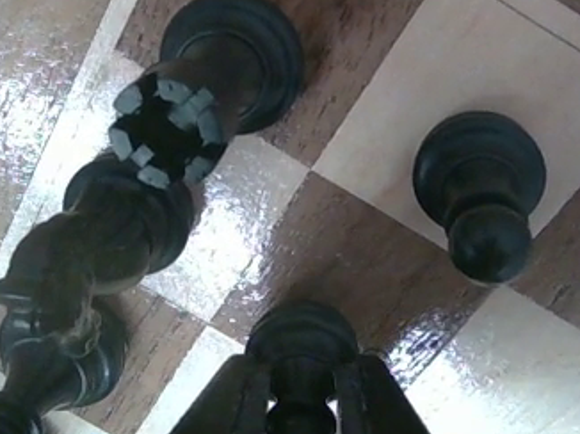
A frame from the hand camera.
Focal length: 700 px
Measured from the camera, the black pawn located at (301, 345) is 9.2 centimetres away.
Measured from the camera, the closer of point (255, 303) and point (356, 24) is point (356, 24).
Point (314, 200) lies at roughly 9.4 centimetres from the camera.
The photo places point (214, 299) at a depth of 10.4 centimetres.
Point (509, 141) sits 8.1 centimetres from the camera.
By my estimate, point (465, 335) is 9.9 centimetres from the camera.
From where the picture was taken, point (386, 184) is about 9.1 centimetres away.
